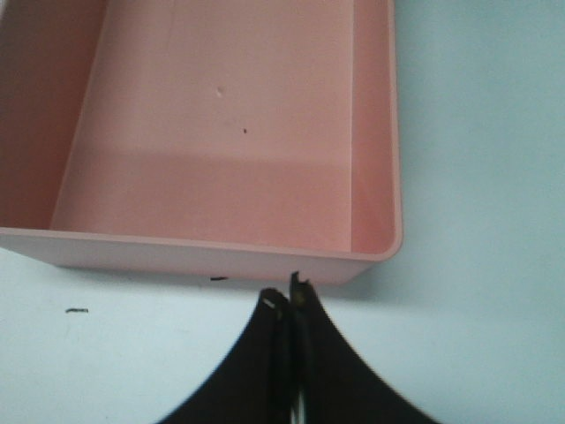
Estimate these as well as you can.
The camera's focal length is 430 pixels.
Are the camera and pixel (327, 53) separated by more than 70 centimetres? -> Nope
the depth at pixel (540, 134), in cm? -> It's 35.7 centimetres away.
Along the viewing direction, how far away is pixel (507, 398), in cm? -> About 28.6 centimetres.
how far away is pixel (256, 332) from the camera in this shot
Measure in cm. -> Looks like 8.9 centimetres.
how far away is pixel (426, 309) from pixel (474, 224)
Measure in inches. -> Straight line: 3.0 inches.
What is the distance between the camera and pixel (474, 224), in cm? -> Around 33.0 centimetres.
